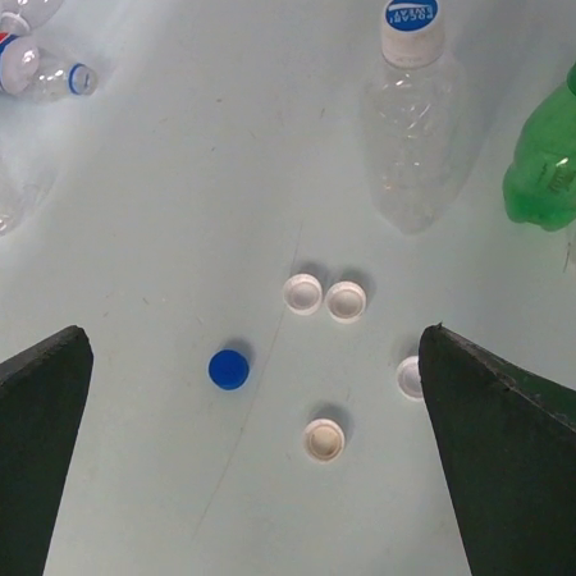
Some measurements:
1. First claim: the blue cap near (x=229, y=368) is nearer the camera than the white cap near (x=411, y=28). Second claim: the white cap near (x=411, y=28) is nearer the camera than the blue cap near (x=229, y=368). Which is true, the second claim or the first claim?
The second claim
2. Relative to the blue cap near (x=229, y=368), does the white cap near (x=411, y=28) belong to the background or the foreground of the shot?
The foreground
3. If the blue cap near (x=229, y=368) were shoved sideways into the white cap near (x=411, y=28), which side of the blue cap near (x=229, y=368) would take the hit, left or right, as the camera sees it?
Right
4. Looking from the bottom of the picture upward, is the white cap near (x=411, y=28) seen later than the blue cap near (x=229, y=368)?
Yes
